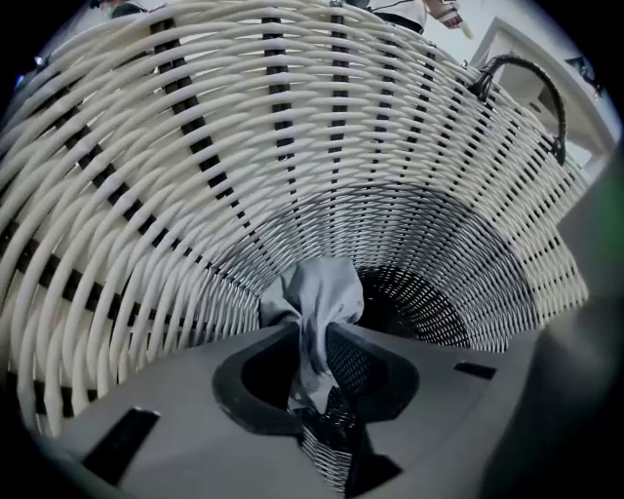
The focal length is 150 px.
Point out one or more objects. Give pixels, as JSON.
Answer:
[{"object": "dark loop handle", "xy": [560, 101]}, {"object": "white wicker basket", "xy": [184, 146]}, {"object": "grey garment", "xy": [321, 287]}]

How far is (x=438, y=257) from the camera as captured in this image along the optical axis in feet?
0.575

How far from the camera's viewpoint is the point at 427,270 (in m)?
0.196
